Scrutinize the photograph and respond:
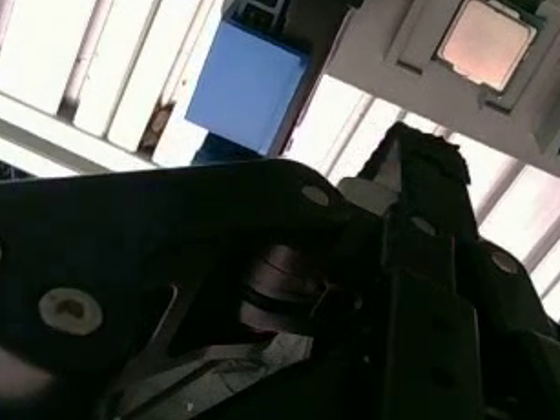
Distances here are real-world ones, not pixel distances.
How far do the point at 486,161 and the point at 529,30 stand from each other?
7.4 cm

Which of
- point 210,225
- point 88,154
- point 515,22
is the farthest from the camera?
point 88,154

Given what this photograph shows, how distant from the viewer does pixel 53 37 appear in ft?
1.118

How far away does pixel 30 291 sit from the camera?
76 mm

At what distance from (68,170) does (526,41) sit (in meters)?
0.228

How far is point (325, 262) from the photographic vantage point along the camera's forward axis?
0.363 feet

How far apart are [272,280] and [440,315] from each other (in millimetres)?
27

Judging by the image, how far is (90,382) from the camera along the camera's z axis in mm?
71

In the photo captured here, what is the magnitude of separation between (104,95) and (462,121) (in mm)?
167

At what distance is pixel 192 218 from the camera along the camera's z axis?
3.84 inches

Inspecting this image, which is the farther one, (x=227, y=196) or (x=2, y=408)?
(x=227, y=196)

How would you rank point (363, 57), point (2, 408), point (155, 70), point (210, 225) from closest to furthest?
point (2, 408), point (210, 225), point (363, 57), point (155, 70)

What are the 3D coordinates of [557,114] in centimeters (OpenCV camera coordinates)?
(12.0, -4.2, 30.3)

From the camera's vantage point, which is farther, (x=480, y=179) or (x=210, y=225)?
(x=480, y=179)

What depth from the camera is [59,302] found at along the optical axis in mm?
77

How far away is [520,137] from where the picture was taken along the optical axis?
0.322 meters

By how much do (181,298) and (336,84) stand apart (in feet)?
0.807

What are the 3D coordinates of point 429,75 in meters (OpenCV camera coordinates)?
(0.066, -0.059, 0.312)

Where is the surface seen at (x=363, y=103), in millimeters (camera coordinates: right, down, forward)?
(39, -50, 335)

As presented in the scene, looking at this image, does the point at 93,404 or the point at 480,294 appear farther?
the point at 480,294

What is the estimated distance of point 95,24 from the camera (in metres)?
0.336

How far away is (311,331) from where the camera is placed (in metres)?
0.110

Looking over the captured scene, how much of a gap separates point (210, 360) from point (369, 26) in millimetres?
228
